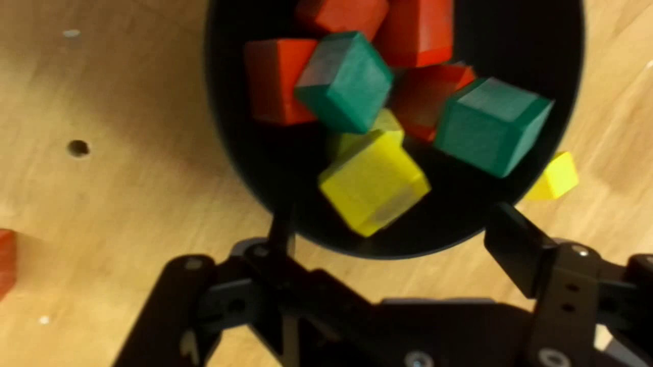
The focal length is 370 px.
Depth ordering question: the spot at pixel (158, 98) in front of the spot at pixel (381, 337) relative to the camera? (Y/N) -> N
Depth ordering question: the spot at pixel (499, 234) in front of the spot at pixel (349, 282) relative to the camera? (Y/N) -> Y
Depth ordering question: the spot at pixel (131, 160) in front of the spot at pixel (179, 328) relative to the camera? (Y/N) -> N
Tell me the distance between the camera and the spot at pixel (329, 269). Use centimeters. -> 24.9 cm
